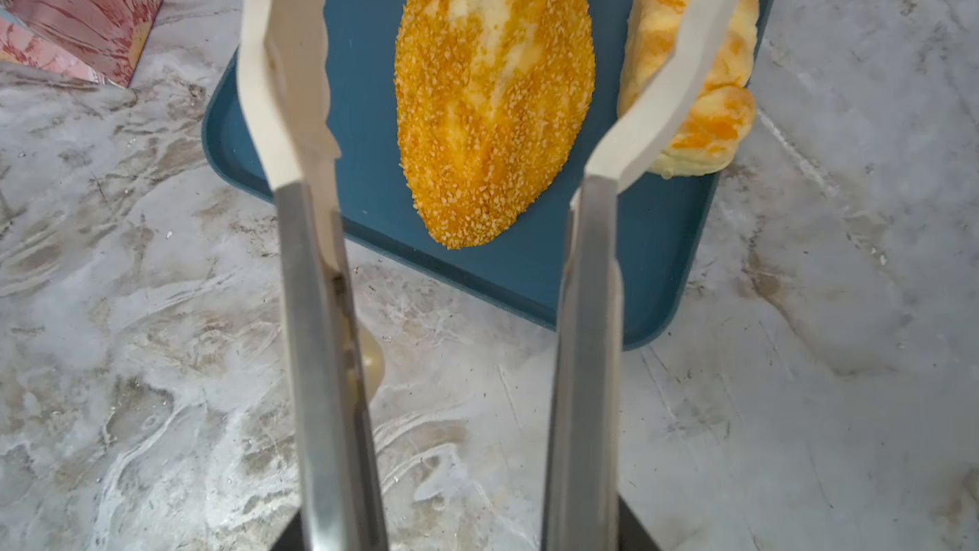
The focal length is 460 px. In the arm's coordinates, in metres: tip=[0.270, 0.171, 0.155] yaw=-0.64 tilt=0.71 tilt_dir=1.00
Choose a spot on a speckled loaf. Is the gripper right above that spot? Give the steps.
Speckled loaf: at (492, 73)
Going straight down, the gripper lands at: (474, 412)
Offset right in the picture ~ 0.010 m
Offset up in the picture ~ 0.137 m
Picture right, in the arm's axes = (cos(yaw), sin(yaw)) = (cos(-0.64), sin(-0.64)) = (0.802, -0.597)
Picture up, in the arm's axes = (-sin(yaw), cos(yaw)) = (0.597, 0.802)
Move = offset right * picture right + offset up * picture up = 0.010 * (0.802, -0.597) + 0.137 * (0.597, 0.802) = (0.090, 0.104) m
Goal = tip + move = (0.270, 0.171) + (0.090, 0.104) = (0.360, 0.275) m
Length of the move = sqrt(0.090**2 + 0.104**2) = 0.138 m
Lined up (within 0.02 m)? 0.138 >= 0.02, so no
